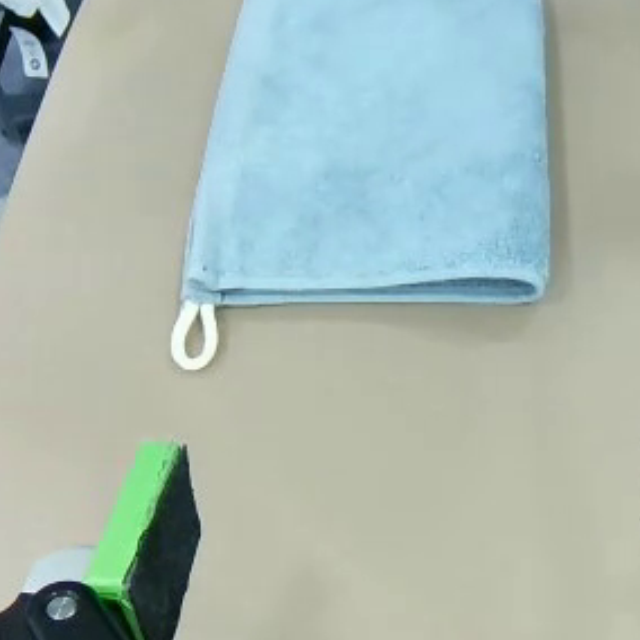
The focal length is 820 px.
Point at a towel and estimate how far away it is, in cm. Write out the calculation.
Position in the image: (381, 91)
Edge pixels: (215, 107), (546, 107)
Span in pixels = 546 − 215 = 331 px
True span ≈ 17.8 cm
Depth = focal length × true span ÷ span in pixels = 820 × 17.8 ÷ 331 = 44.1 cm
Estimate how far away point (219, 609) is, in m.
0.297
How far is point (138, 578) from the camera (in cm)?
10.0
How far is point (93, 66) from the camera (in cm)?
45.5
